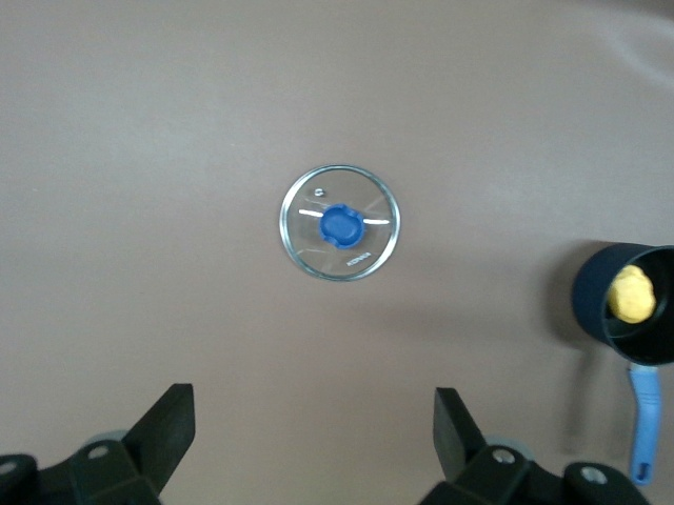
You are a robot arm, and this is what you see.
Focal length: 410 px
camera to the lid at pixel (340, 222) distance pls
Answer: The camera is 21.3 inches from the lid at pixel (340, 222).
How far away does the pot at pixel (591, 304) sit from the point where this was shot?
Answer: 22.7 inches or so.
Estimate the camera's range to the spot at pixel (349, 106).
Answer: It's roughly 22.8 inches from the lens.
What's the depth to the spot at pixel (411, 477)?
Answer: Close to 25.7 inches.
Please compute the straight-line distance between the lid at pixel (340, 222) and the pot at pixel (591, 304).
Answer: It's about 14.8 inches.
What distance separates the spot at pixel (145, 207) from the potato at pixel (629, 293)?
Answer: Straight line: 27.9 inches.
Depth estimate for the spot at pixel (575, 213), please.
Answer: The spot at pixel (575, 213) sits about 24.2 inches away.
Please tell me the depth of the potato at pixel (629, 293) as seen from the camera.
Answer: The depth is 23.0 inches.
